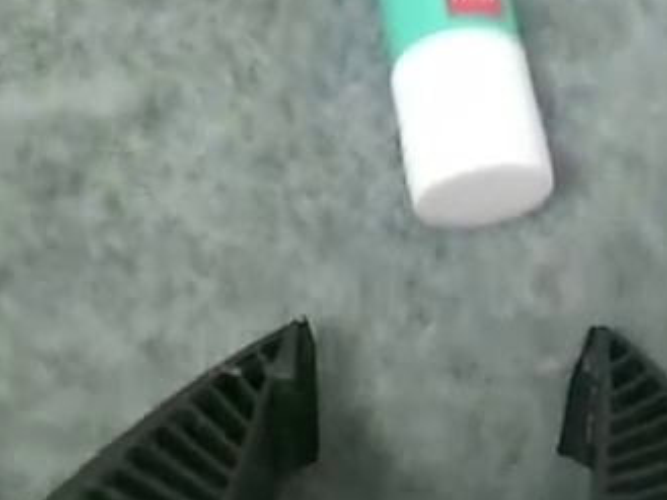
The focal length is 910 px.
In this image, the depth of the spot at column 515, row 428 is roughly 0.15 m.
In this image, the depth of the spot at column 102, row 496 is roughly 0.10 m.
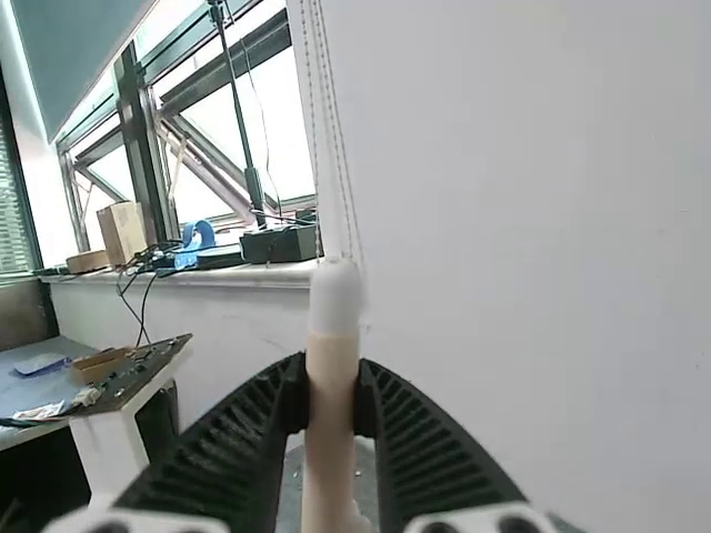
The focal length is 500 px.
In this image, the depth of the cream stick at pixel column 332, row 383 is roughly 0.12 m.
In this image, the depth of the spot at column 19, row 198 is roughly 2.18 m.
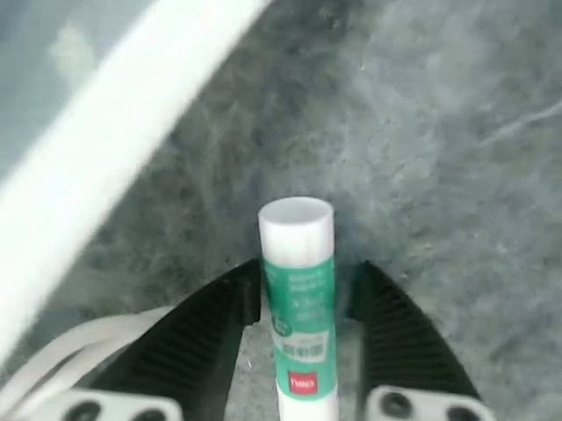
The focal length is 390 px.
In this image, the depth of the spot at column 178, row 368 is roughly 0.09 m.
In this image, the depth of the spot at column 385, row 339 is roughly 0.10 m.
